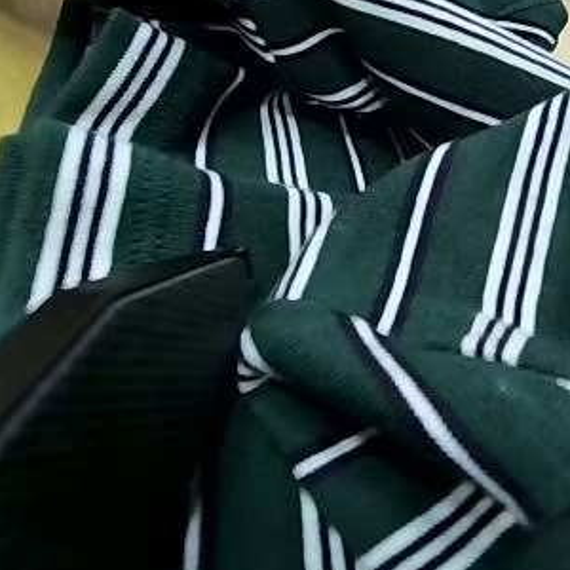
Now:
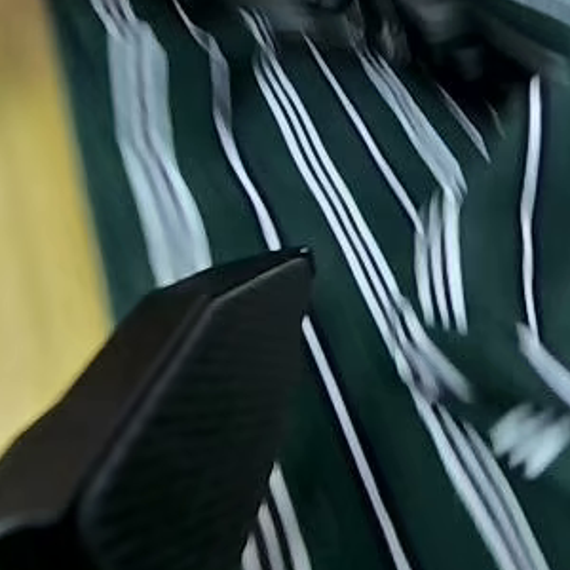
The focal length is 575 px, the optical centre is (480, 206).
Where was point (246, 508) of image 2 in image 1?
on the gripper
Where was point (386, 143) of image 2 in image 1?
moved
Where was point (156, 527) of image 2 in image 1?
on the gripper
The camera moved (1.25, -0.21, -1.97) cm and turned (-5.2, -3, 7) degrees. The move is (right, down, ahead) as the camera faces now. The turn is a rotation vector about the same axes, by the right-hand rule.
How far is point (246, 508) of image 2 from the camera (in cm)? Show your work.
Match in image 1: it moves with the camera, so can't triangulate
Depth ≈ 7.6 cm
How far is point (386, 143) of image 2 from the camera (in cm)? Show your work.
Match in image 1: it moved, so can't triangulate
Depth ≈ 20.4 cm
